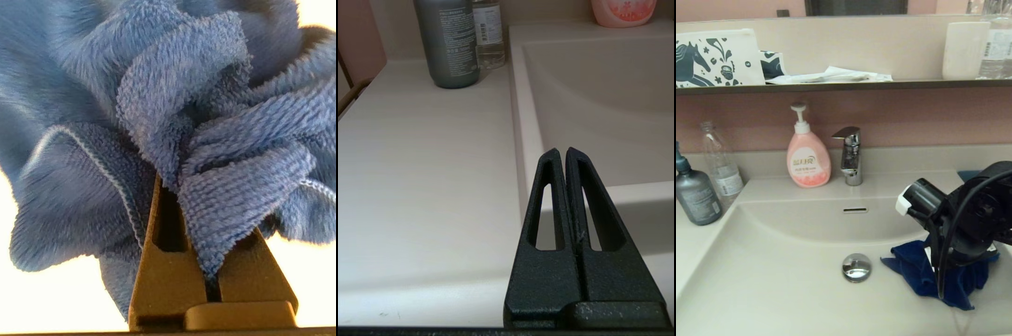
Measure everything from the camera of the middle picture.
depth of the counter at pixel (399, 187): 291 millimetres.
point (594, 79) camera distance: 450 millimetres.
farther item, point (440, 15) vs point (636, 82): Point (636, 82).
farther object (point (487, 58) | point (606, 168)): Point (487, 58).
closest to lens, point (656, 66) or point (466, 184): Point (466, 184).
